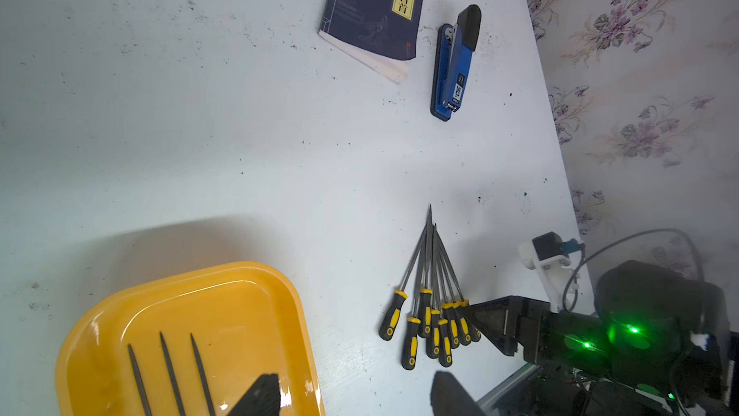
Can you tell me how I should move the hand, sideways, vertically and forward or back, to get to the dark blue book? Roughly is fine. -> Right 2 centimeters; up 16 centimeters; forward 40 centimeters.
